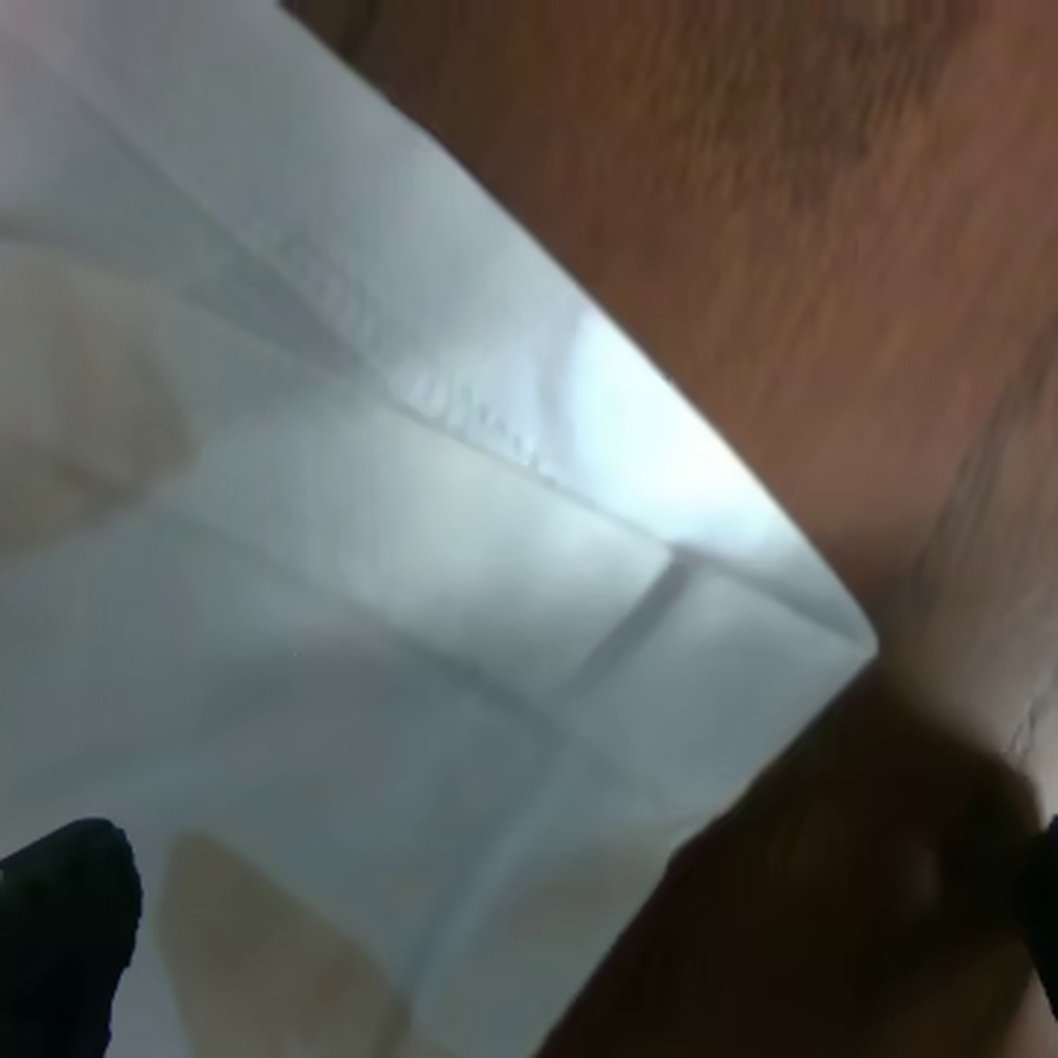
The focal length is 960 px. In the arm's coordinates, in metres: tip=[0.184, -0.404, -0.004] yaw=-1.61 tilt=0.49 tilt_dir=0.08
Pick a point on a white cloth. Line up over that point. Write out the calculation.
White cloth: pixel (245, 545)
Going straight down, the gripper lands at: (576, 858)
Gap right in the image ≈ -0.035 m
Gap up in the image ≈ 0.033 m
Image right, in the arm's axes = (cos(yaw), sin(yaw)) = (cos(-1.61), sin(-1.61)) = (-0.039, -0.999)
Image up, in the arm's axes = (-sin(yaw), cos(yaw)) = (0.999, -0.039)
Move = gap right × image right + gap up × image up = -0.035 × (-0.039, -0.999) + 0.033 × (0.999, -0.039) = (0.034, 0.034) m
New position = tip + move = (0.184, -0.404) + (0.034, 0.034) = (0.218, -0.370) m
Length of the move = √(0.034² + 0.034²) = 0.048 m
Lined up to begin with (within 0.02 m)? 0.048 ≥ 0.02, so no
